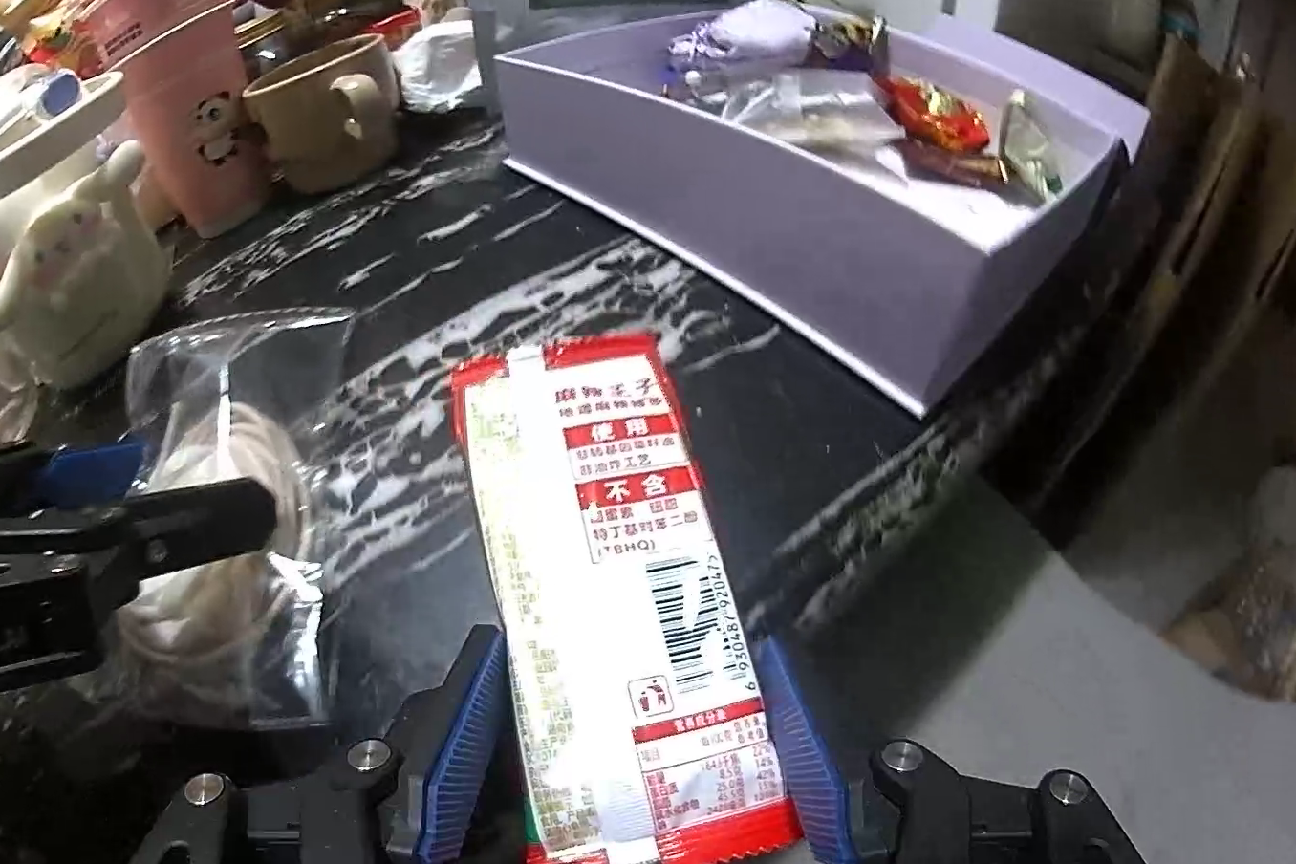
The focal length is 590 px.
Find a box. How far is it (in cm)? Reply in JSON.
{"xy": [800, 215], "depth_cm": 14.8}
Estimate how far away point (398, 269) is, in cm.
21.2
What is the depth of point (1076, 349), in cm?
18.9
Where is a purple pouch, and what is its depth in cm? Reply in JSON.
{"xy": [747, 38], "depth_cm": 21.8}
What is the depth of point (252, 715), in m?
0.111
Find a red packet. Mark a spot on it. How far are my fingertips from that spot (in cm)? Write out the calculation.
Where the fingertips would meet: at (639, 647), depth ≈ 12.9 cm
Red packet: at (609, 559), depth ≈ 12.4 cm
Forward = object depth - fingertip depth = 12.4 - 12.9 = -0.5 cm
Right of the fingertips ≈ -0.6 cm
Down from the fingertips ≈ -2.1 cm
Straight-line distance = √(forward² + right² + down²) = √((-0.5)² + (-0.6)² + (-2.1)²) = 2.2 cm
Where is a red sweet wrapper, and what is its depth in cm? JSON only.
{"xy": [934, 119], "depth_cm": 22.3}
